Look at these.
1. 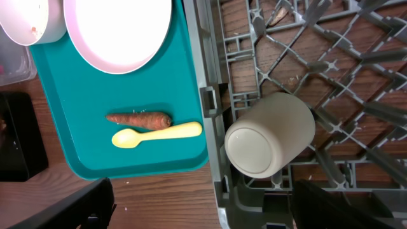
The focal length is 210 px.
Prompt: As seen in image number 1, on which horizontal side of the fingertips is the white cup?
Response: right

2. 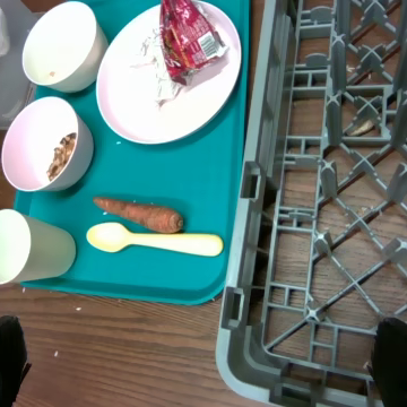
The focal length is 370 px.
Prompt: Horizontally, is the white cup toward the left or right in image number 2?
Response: left

